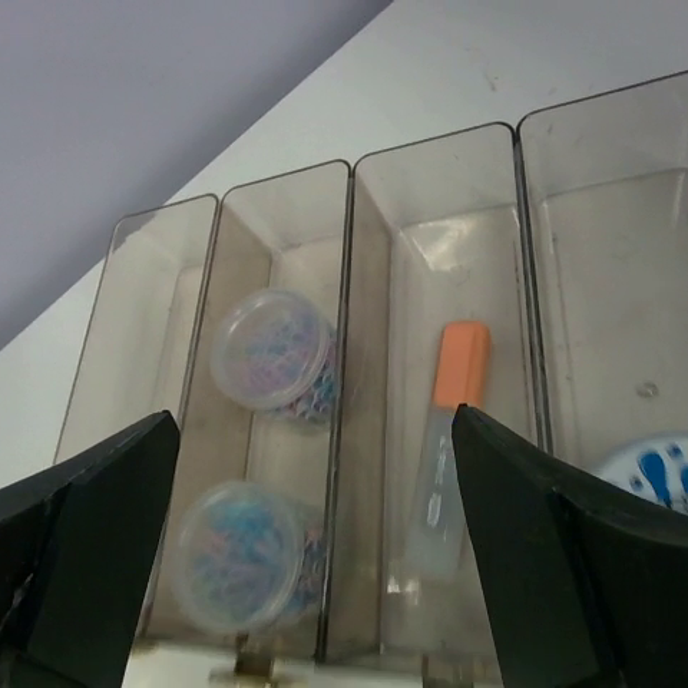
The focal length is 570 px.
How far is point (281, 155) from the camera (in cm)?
39.7
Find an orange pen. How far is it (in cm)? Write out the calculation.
Position in the image: (437, 515)
Edges: (428, 578), (471, 321)
Size in pixels = √((471 − 428)² + (578 − 321)²) = 261 px
Physical size ≈ 11.8 cm
Depth = focal length × physical size / size in pixels = 570 × 11.8 / 261 = 25.8 cm
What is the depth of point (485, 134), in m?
0.26
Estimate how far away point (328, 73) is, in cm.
41.2
